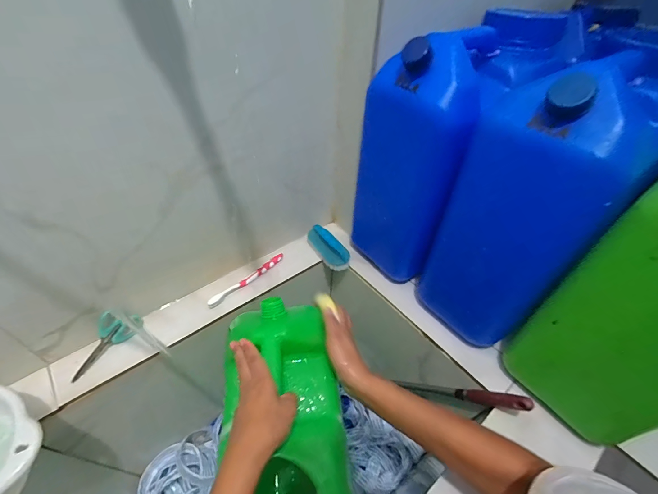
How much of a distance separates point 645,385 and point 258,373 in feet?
1.46

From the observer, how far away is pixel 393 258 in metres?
0.61

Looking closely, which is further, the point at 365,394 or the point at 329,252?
the point at 329,252

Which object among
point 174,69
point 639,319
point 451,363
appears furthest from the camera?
point 451,363

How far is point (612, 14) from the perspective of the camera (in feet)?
2.01

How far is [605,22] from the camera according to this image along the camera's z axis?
62.0cm

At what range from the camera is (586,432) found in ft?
1.45

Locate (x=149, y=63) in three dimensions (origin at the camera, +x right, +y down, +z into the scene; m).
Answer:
(-0.215, -0.220, 0.376)

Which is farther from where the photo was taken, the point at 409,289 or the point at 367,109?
the point at 409,289

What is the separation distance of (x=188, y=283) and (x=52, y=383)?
24.3 cm

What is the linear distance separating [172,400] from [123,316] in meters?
0.33

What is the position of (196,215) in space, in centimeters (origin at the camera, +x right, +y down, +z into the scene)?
(-22.1, -5.2, 52.3)

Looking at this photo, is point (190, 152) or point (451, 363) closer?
point (190, 152)

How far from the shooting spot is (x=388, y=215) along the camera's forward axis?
1.884 ft

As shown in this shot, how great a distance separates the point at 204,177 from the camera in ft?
1.61

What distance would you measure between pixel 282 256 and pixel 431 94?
42.0 cm

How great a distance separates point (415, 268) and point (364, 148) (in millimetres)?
234

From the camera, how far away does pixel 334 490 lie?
14.18 inches

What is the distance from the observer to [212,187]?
1.669ft

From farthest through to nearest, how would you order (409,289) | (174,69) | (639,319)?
1. (409,289)
2. (174,69)
3. (639,319)

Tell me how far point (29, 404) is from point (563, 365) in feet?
2.49

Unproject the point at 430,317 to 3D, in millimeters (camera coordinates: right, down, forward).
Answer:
(191, 131, 588)

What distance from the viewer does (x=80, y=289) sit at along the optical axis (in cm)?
47.2
